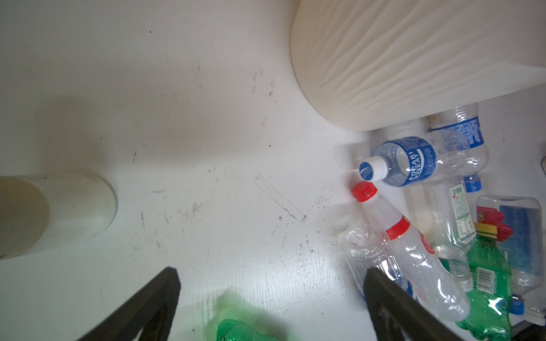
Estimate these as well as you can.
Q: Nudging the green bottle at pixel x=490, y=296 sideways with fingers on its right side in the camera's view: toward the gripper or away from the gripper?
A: Toward the gripper
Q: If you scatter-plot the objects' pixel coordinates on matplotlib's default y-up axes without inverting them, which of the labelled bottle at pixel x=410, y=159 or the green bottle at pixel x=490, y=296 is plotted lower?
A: The labelled bottle
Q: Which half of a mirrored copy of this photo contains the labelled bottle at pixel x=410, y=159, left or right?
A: Left
